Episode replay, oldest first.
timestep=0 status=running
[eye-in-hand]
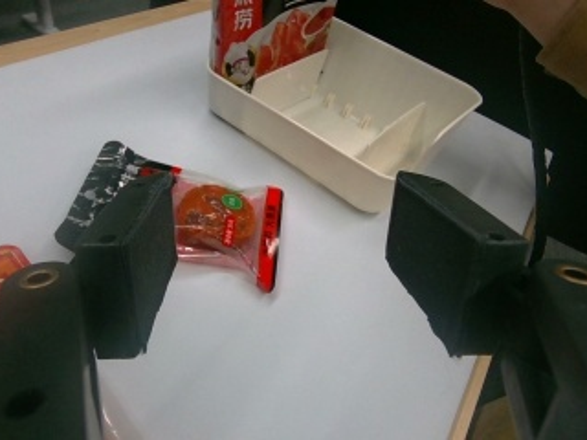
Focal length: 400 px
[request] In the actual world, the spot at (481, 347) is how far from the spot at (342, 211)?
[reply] 27.8 cm
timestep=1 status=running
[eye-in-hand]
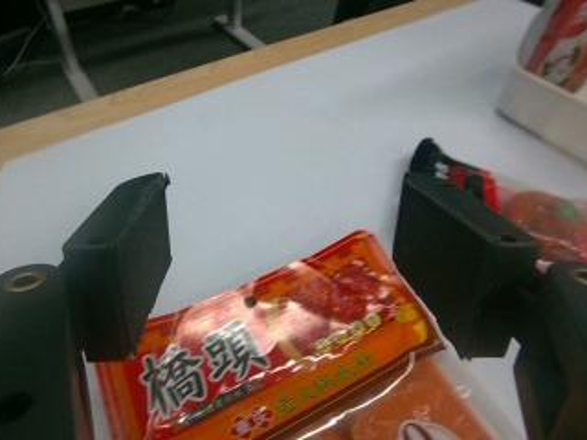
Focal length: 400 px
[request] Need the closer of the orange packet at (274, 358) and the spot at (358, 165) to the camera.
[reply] the orange packet at (274, 358)
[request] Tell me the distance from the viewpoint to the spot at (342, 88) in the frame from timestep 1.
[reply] 41.8 cm
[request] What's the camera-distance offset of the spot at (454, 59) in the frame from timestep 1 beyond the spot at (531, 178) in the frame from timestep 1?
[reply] 12.9 cm
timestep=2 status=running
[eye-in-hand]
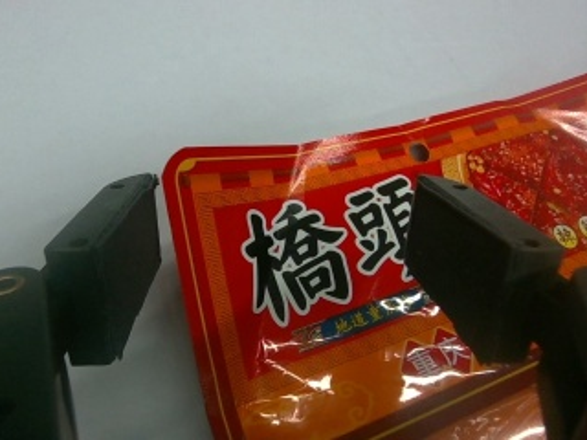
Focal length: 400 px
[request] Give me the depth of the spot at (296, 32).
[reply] 16.3 cm
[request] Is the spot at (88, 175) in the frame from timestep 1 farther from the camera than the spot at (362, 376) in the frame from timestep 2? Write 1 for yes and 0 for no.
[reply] 1
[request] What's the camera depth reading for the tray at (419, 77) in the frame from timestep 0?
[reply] 40.1 cm
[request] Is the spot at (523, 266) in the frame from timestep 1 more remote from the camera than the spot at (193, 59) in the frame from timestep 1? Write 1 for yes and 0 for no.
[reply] 0
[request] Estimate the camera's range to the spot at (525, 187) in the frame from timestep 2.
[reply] 14.6 cm
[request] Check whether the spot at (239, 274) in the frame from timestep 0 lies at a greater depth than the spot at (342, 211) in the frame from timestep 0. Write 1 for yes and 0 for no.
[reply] 0
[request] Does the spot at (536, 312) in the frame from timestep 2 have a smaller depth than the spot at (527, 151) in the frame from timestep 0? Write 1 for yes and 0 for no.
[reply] 1
